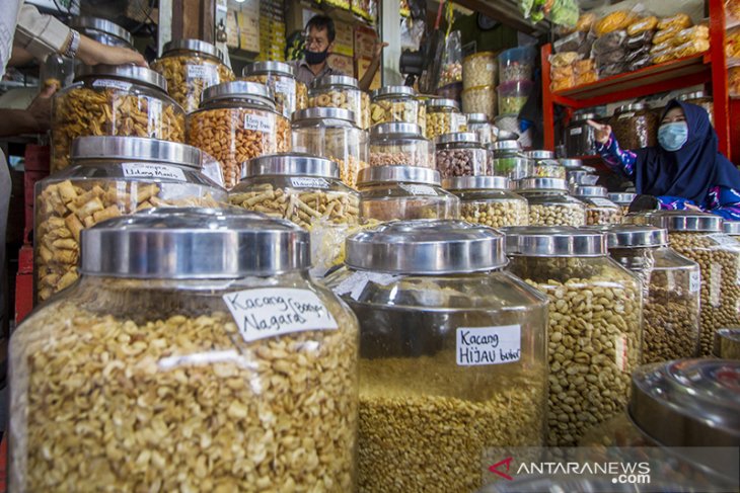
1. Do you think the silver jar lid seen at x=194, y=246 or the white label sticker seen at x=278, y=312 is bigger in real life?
silver jar lid
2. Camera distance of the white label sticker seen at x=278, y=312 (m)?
0.514
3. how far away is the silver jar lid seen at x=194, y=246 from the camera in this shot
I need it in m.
0.489
